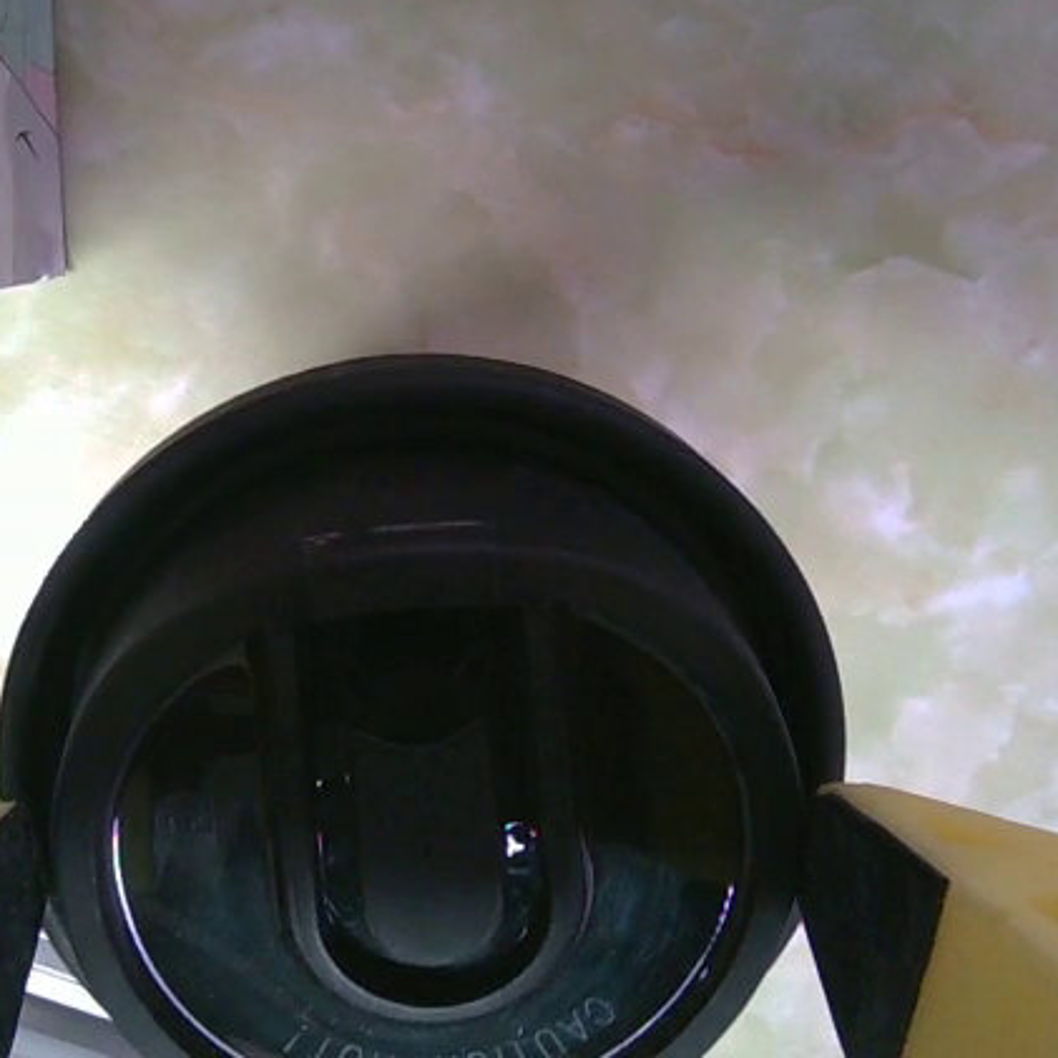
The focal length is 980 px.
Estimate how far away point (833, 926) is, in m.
0.088
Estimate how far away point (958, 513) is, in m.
0.213
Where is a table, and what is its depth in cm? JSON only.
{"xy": [596, 182], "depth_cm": 19.6}
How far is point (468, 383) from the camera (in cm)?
10.0
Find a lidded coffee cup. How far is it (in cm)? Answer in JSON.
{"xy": [420, 760], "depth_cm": 9.3}
